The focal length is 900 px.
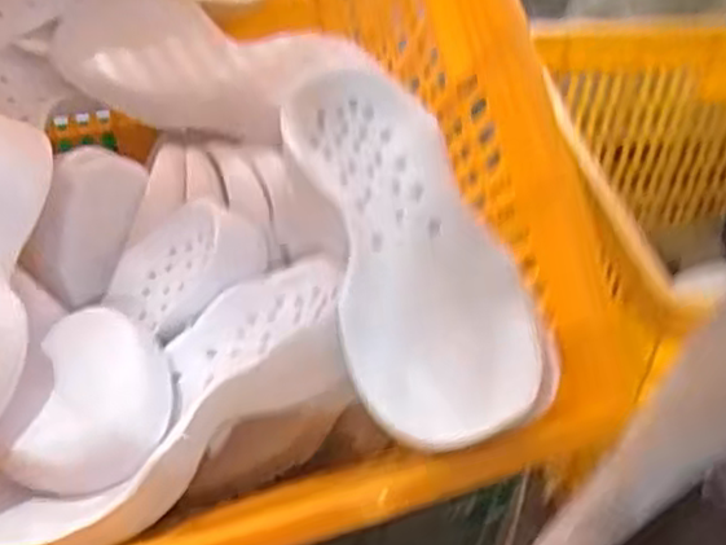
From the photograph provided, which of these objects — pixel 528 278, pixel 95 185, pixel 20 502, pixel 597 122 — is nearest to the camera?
pixel 20 502

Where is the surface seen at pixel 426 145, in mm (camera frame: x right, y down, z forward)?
(47, -93, 662)

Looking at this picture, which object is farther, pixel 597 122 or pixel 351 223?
pixel 597 122

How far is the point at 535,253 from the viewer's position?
62.7 centimetres

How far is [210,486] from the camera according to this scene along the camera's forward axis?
0.698 m

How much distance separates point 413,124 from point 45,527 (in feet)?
1.199

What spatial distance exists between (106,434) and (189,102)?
353mm

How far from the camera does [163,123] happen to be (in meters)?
0.851

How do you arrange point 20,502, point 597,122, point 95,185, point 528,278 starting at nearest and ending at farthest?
point 20,502 < point 528,278 < point 95,185 < point 597,122

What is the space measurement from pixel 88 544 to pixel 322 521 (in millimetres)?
139

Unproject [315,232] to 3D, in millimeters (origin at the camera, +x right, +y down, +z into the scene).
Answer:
(-39, -33, 750)

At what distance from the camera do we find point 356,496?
1.705ft

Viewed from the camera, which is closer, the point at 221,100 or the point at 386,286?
the point at 386,286

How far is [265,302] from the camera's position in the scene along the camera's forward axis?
0.677 meters

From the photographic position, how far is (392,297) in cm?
59.4

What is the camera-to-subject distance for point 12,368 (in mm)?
581

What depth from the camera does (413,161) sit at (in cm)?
66.1

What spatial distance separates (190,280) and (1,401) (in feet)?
0.610

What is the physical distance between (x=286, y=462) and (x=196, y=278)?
0.525ft

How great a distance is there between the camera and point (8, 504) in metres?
0.569

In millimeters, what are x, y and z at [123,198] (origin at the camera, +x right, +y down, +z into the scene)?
(-206, -64, 793)

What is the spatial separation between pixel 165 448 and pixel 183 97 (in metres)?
0.384

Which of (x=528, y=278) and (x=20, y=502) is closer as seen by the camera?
(x=20, y=502)
